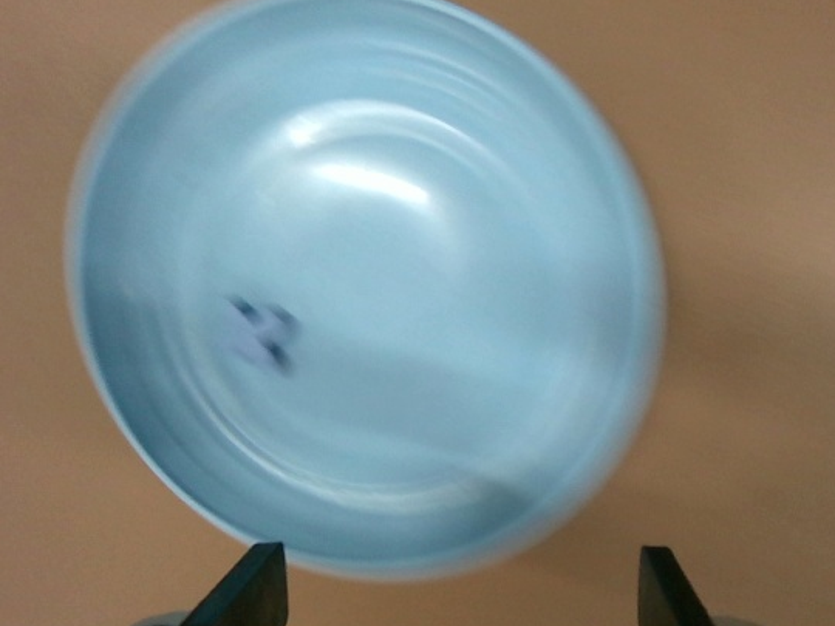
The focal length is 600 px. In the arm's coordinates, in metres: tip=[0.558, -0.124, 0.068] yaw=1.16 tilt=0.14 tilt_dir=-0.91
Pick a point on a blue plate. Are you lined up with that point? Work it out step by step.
Blue plate: at (139, 424)
Going straight down, the gripper lands at: (483, 481)
Error right in the picture ≈ -0.126 m
Error up in the picture ≈ 0.026 m
Picture right, in the arm's axes = (cos(yaw), sin(yaw)) = (cos(1.16), sin(1.16)) = (0.399, 0.917)
Picture up, in the arm's axes = (-sin(yaw), cos(yaw)) = (-0.917, 0.399)
Move = error right × picture right + error up × picture up = -0.126 × (0.399, 0.917) + 0.026 × (-0.917, 0.399) = (-0.074, -0.105) m
Target = tip + move = (0.558, -0.124) + (-0.074, -0.105) = (0.484, -0.229) m
Distance to move = √((-0.074)² + (-0.105)²) = 0.128 m
Lined up (within 0.02 m)? 0.128 ≥ 0.02, so no
